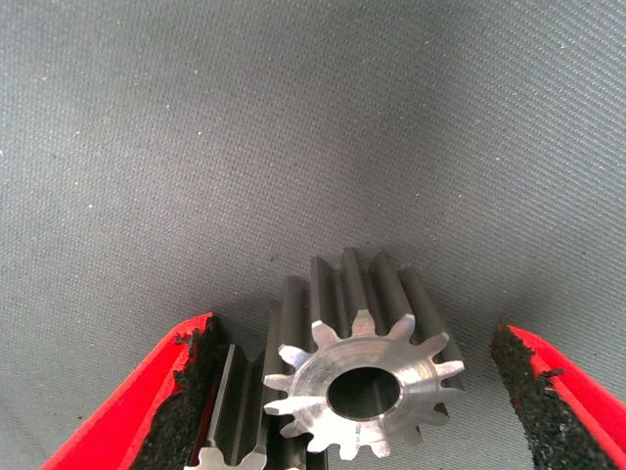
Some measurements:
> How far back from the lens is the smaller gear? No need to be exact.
8 cm
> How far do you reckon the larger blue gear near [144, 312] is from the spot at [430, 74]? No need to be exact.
larger blue gear not found
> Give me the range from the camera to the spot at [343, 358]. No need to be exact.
7 cm
